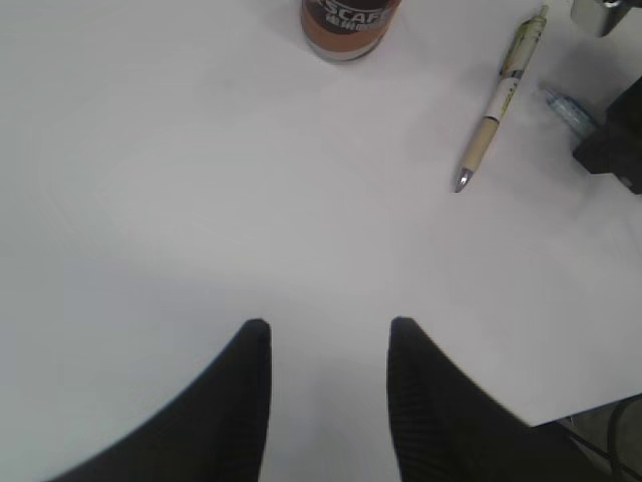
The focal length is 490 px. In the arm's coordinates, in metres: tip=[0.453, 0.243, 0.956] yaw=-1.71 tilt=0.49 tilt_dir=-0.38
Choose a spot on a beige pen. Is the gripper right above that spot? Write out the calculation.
Beige pen: pixel (500, 97)
Where the gripper would land: (286, 306)
Error right in the picture: about 0.143 m
Error up in the picture: about 0.142 m
Picture right, in the arm's axes = (cos(yaw), sin(yaw)) = (cos(-1.71), sin(-1.71)) = (-0.139, -0.990)
Picture up, in the arm's axes = (-sin(yaw), cos(yaw)) = (0.990, -0.139)
Move = error right * picture right + error up * picture up = 0.143 * (-0.139, -0.990) + 0.142 * (0.990, -0.139) = (0.121, -0.161) m
New position = tip + move = (0.453, 0.243) + (0.121, -0.161) = (0.574, 0.082) m
Length of the move = sqrt(0.121^2 + (-0.161)^2) = 0.201 m
Lined up (within 0.02 m)? 0.201 >= 0.02, so no
